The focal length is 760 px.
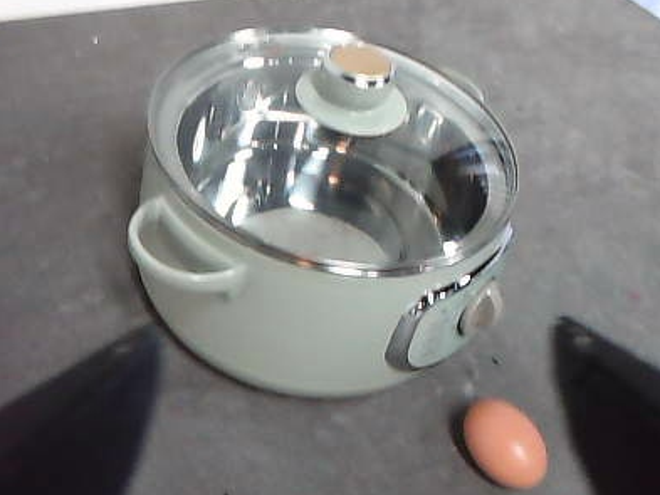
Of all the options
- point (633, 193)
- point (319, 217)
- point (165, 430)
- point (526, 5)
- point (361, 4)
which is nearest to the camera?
point (165, 430)

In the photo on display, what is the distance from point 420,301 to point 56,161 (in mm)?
338

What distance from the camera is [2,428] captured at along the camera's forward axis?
0.314 ft

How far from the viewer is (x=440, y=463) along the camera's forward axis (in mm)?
488

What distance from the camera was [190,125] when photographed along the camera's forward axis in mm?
488

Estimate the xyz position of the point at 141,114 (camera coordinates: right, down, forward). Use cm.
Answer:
(-16.4, -11.6, 66.7)

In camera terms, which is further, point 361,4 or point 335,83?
point 361,4

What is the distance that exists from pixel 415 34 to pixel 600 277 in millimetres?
377

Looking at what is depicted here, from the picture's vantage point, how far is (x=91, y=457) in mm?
108

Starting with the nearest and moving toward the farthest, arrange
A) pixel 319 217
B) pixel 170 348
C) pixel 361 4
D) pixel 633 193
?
pixel 170 348
pixel 319 217
pixel 633 193
pixel 361 4

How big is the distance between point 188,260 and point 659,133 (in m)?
0.60

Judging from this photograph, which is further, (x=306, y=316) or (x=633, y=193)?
(x=633, y=193)

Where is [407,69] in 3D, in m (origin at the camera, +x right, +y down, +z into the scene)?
(0.055, -0.128, 0.538)

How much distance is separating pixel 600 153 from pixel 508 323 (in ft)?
0.91

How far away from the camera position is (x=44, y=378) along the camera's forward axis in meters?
0.48

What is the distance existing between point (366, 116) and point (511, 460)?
224 mm

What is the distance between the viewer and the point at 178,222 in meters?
0.42

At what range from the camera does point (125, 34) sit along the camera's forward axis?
0.75m

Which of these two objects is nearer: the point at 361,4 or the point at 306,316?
the point at 306,316

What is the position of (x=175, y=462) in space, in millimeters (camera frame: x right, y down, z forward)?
(-89, 124, 457)

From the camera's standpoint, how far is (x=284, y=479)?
0.46 metres

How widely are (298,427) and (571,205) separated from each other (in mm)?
357

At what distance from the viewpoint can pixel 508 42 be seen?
2.928 ft
